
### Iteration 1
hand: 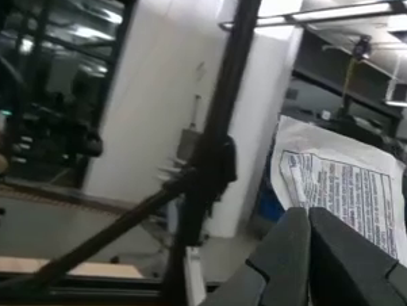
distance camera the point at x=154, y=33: approximately 15.7 ft

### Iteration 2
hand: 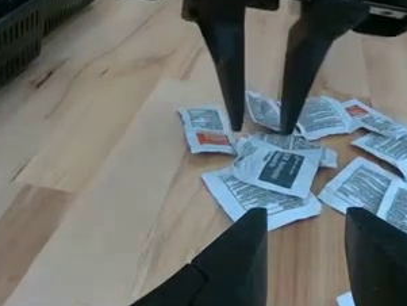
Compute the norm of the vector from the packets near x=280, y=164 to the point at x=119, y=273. approximately 0.4 ft

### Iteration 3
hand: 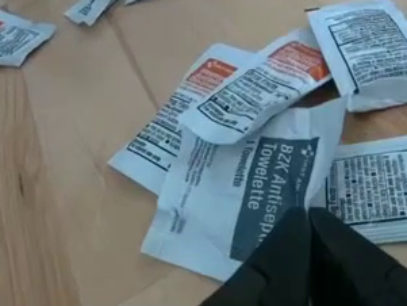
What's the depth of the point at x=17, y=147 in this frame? approximately 0.6 ft

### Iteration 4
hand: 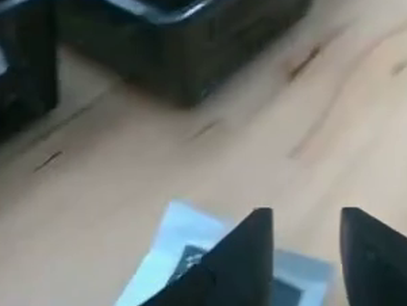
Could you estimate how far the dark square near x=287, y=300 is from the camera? approximately 0.4 ft
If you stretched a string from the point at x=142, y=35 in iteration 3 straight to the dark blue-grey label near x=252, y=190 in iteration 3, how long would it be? approximately 0.3 ft

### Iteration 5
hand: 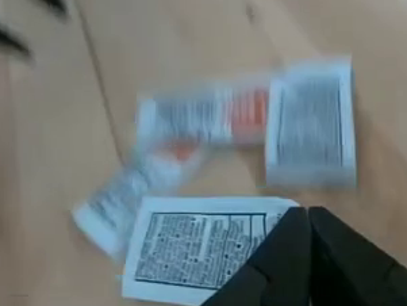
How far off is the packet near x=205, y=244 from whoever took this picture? approximately 0.5 ft

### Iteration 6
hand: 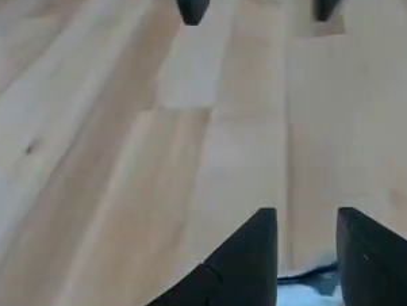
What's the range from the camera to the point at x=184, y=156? approximately 0.8 ft
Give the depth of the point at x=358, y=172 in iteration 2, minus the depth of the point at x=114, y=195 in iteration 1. -15.1 ft
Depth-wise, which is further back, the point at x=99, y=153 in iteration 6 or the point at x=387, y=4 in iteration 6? the point at x=387, y=4 in iteration 6
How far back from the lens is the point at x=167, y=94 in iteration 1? approximately 16.1 ft
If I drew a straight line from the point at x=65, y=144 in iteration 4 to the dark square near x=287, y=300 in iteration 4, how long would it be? approximately 0.3 ft
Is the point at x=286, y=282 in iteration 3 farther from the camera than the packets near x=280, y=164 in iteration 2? nope
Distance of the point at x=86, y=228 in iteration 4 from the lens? approximately 0.5 ft
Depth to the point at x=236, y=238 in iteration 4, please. approximately 0.3 ft
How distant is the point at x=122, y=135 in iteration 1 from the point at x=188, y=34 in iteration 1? approximately 4.3 ft
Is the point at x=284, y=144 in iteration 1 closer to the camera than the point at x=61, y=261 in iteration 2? yep
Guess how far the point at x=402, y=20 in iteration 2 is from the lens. approximately 0.8 ft
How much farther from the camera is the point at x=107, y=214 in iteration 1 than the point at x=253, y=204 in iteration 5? 14.5 ft
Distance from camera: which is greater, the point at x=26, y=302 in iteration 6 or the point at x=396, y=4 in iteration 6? the point at x=396, y=4 in iteration 6
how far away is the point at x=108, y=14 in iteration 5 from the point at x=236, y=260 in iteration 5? approximately 0.5 ft
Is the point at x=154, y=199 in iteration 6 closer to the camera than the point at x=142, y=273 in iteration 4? nope
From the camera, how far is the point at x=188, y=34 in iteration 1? approximately 16.1 ft
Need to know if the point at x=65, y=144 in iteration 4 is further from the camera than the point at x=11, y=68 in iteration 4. yep
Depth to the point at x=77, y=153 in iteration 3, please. approximately 0.5 ft
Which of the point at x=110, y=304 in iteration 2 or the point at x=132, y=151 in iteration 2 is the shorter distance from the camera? the point at x=110, y=304 in iteration 2
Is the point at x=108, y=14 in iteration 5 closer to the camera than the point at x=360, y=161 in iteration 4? nope
